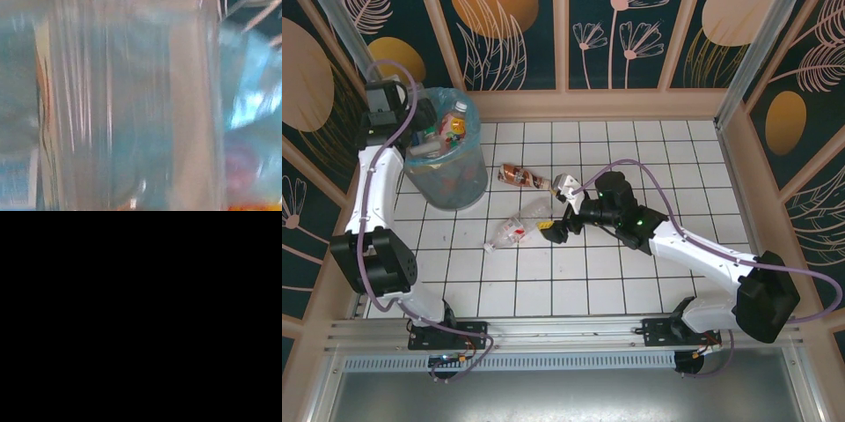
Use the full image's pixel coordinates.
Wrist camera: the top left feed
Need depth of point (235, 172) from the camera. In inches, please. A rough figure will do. around 7 inches
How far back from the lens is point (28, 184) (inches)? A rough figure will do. around 6 inches
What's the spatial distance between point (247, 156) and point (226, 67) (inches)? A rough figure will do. around 2 inches
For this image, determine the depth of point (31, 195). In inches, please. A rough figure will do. around 6 inches
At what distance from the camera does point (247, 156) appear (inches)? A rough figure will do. around 7 inches
